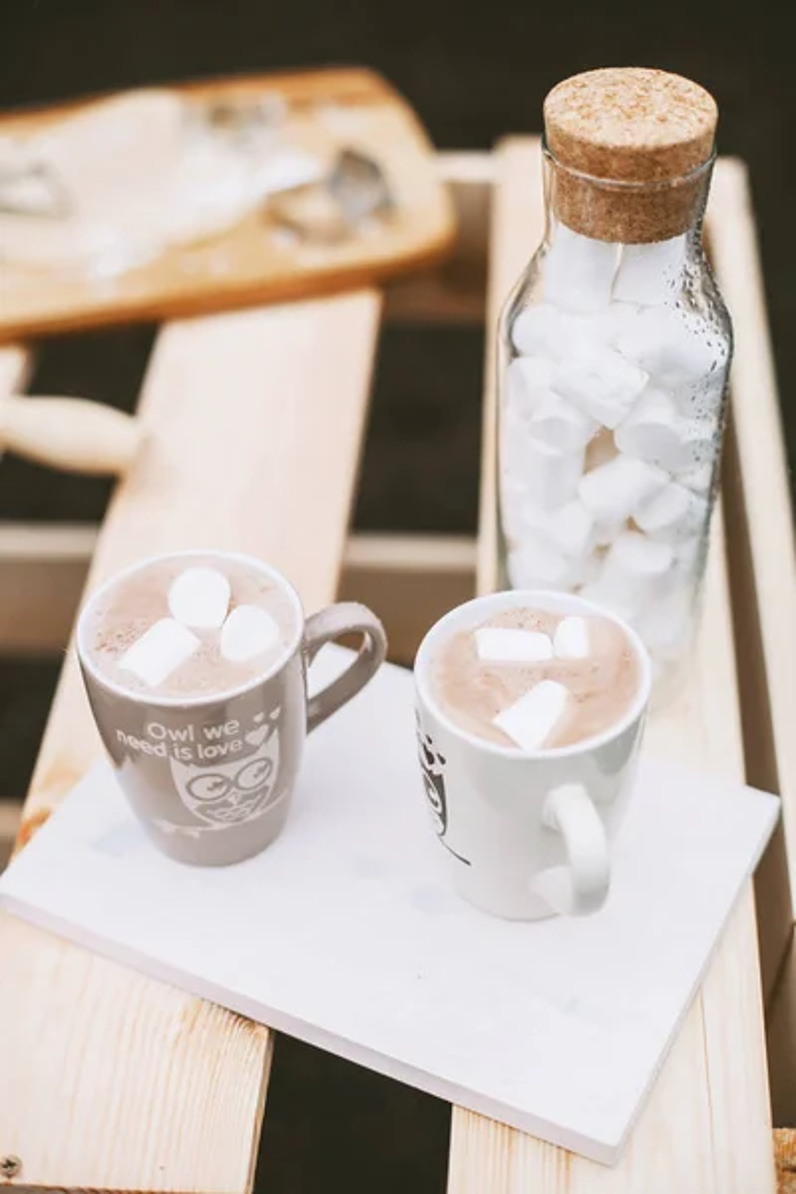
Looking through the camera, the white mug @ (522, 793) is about 78.2 cm away.
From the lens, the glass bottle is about 86.2 cm away.
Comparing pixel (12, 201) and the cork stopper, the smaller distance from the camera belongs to the cork stopper.
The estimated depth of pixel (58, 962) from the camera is 85.4 cm.
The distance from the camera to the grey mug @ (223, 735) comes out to 81.2 cm.
